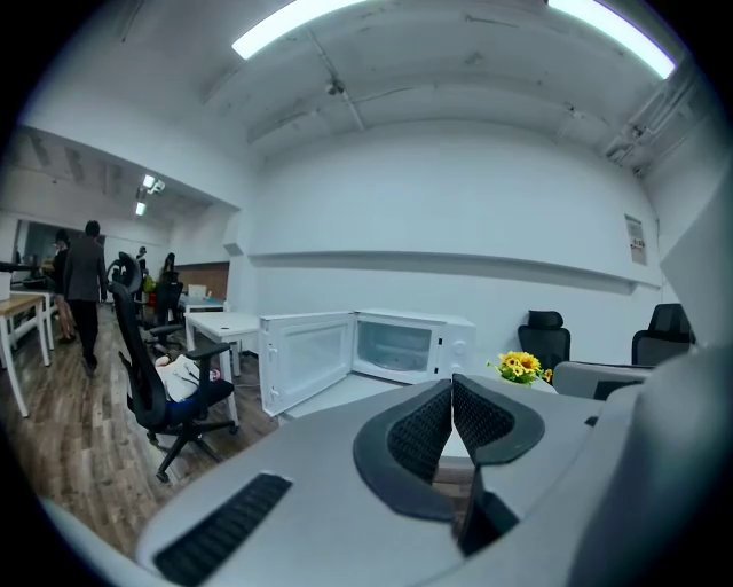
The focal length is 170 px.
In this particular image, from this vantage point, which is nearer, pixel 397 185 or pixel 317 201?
pixel 397 185

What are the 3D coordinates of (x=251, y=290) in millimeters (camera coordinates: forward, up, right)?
(2315, 30, -1803)

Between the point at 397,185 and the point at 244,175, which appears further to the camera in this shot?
the point at 244,175

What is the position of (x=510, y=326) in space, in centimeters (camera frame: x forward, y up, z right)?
(129.7, -30.2, 125.3)

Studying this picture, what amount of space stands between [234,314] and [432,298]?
1.949 meters

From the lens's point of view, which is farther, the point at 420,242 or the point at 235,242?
the point at 235,242

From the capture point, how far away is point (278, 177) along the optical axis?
209.5cm

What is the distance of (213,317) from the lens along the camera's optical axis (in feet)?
4.073

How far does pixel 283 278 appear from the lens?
2114 millimetres

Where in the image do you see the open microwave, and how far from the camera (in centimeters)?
[403,347], 88.3 centimeters

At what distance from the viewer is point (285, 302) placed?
81.99 inches

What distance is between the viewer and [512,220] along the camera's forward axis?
120.8 centimetres

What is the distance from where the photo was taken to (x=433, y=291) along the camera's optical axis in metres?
1.541

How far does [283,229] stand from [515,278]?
259.4 centimetres

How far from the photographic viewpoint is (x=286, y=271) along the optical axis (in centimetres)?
210.0

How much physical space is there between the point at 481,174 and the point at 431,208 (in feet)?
2.060

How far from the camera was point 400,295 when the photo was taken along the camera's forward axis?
5.374ft

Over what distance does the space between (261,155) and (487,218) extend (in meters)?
3.365
